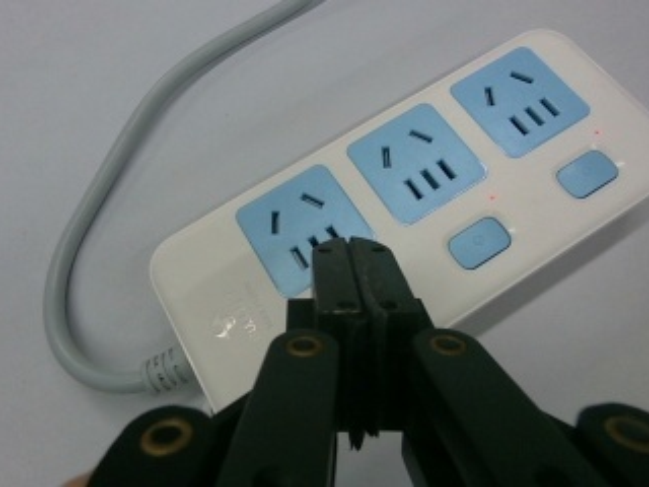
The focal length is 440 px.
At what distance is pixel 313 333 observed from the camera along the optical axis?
74 millimetres

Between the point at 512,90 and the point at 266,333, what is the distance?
0.377ft

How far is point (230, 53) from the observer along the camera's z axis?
20.2 cm

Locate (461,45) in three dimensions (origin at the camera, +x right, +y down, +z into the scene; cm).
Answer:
(6.1, -8.8, 19.7)

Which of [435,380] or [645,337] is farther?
[645,337]

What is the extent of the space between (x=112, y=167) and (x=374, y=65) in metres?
0.12

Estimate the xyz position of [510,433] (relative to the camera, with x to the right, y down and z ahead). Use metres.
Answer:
(0.022, 0.023, 0.053)

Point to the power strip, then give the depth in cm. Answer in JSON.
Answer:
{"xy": [410, 171], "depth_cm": 14.3}

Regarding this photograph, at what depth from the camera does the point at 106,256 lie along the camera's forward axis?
0.560ft

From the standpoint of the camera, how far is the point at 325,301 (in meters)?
0.08

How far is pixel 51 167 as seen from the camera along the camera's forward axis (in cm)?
18.6

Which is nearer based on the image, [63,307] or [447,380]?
[447,380]

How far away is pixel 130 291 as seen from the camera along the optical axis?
0.17 metres

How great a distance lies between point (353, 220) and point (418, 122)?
0.04m

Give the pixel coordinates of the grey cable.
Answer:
(59, 281)

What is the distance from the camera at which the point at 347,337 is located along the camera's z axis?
0.258ft

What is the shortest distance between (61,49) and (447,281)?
20.9cm

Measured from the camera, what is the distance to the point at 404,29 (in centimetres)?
20.2
